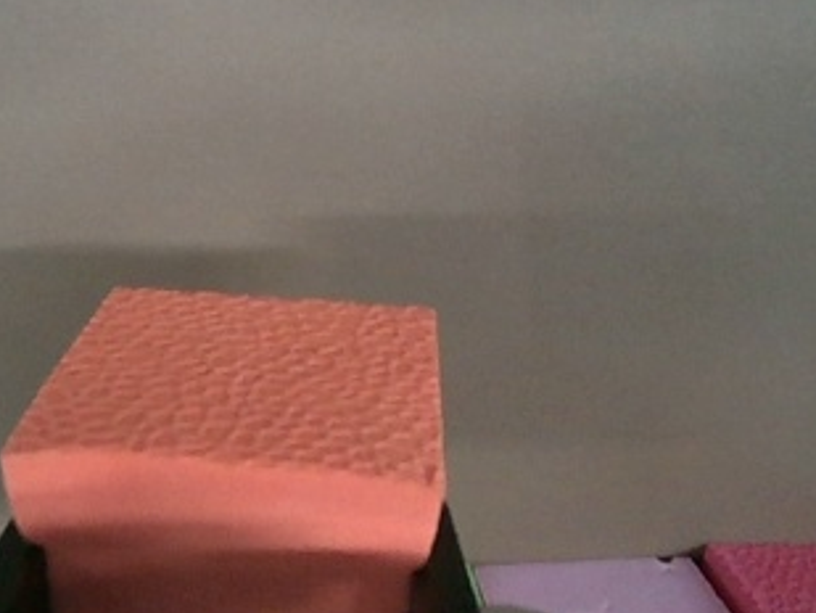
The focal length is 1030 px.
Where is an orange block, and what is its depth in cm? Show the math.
Location: (223, 468)
Edges: (51, 554), (423, 554)
Apparent size = 423 - 51 = 372 px
Actual size ≈ 4.9 cm
Depth = focal length × actual size / apparent size = 1030 × 4.9 / 372 = 13.6 cm
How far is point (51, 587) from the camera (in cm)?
14.2
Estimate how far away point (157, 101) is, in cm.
22.5
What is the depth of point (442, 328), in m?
0.251
